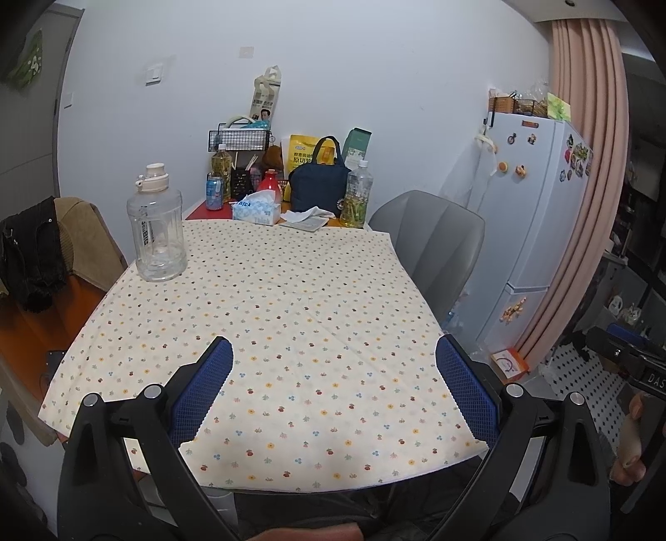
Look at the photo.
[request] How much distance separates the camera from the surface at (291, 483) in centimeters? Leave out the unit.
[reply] 19.1
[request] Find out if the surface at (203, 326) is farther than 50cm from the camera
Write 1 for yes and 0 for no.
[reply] 0
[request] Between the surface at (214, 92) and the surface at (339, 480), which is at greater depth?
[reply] surface at (214, 92)
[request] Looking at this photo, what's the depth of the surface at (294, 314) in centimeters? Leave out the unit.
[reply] 43.9
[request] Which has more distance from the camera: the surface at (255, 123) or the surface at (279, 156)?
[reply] surface at (279, 156)
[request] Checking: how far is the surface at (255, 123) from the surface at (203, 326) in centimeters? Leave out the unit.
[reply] 90.4
